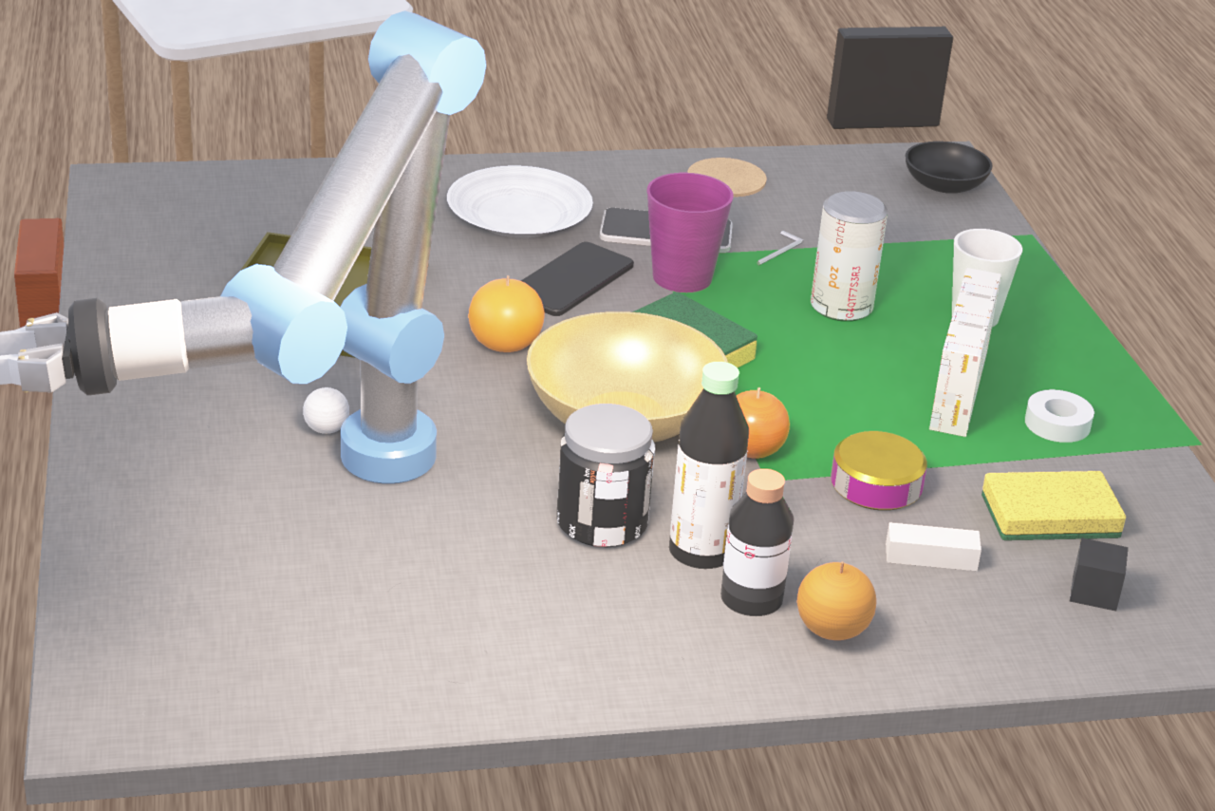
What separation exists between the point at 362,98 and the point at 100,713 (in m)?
2.764

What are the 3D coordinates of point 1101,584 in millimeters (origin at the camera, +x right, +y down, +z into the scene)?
(422, 153, 1781)

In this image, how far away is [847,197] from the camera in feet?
7.037

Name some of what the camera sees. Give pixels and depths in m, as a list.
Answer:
- bowl (947, 166): 2.479 m
- can (878, 470): 1.887 m

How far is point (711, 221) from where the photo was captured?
2.152m

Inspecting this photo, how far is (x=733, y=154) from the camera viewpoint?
2.489 m

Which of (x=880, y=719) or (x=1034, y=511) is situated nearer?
(x=880, y=719)

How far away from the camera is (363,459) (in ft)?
6.135

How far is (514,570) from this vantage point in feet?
5.870

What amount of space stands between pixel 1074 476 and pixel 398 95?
2.350ft

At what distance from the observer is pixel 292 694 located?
1.640 m

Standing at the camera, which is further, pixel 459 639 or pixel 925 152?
pixel 925 152

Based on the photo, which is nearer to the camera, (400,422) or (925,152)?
(400,422)

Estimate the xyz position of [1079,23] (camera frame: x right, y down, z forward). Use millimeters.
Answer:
(1085, -878, 4798)

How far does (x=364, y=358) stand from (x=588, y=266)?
45.1 centimetres

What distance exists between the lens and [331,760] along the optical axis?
5.215ft

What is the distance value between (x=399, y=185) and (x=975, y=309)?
60.4 centimetres

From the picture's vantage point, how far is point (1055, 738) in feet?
8.965
